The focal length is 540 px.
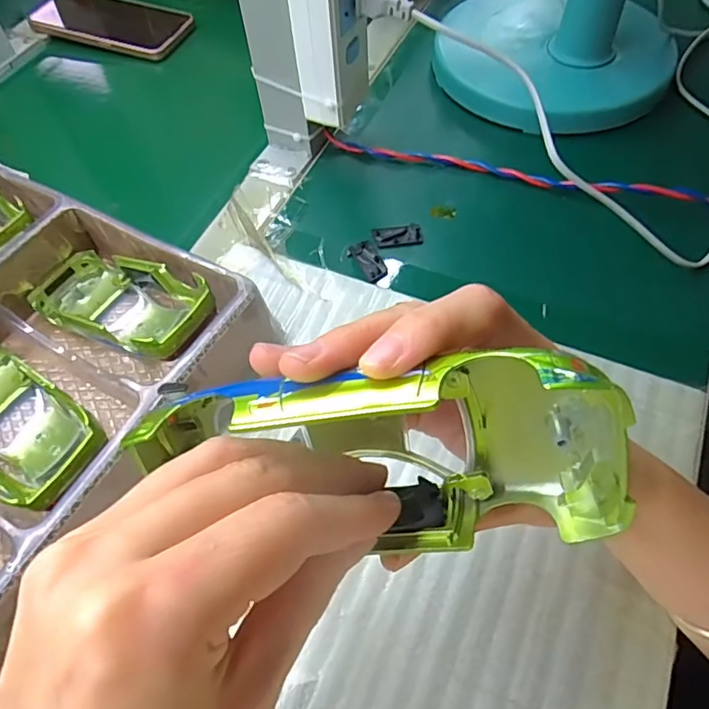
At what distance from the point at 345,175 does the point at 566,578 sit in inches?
12.29

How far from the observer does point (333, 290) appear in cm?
35.3

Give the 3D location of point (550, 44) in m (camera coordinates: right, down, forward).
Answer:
(0.164, -0.260, 0.450)

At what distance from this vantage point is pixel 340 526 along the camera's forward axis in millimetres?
127

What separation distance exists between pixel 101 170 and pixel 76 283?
1.103ft

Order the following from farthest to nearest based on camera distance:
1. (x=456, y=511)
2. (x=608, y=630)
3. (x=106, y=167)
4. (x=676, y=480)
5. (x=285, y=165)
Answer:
(x=106, y=167) > (x=285, y=165) > (x=608, y=630) > (x=676, y=480) > (x=456, y=511)

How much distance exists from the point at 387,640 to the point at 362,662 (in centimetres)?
1.5

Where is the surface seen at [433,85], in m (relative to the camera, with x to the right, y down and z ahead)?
(0.069, -0.233, 0.465)

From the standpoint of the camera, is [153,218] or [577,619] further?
[153,218]

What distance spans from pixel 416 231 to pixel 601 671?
0.900ft

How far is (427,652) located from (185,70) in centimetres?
61.6

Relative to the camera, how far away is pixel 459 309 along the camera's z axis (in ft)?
0.45

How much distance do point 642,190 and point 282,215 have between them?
251 mm

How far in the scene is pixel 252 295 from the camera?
29.4 cm

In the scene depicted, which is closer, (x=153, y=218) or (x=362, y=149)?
(x=362, y=149)

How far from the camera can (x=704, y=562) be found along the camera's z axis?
20.7 centimetres

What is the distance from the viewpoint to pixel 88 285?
1.173 ft

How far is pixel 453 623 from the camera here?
24.8 centimetres

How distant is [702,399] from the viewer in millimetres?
298

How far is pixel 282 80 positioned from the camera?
0.37 metres

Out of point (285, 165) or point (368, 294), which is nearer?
point (368, 294)

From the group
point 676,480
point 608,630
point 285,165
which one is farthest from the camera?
point 285,165

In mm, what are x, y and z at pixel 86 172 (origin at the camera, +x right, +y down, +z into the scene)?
(-310, -210, 620)
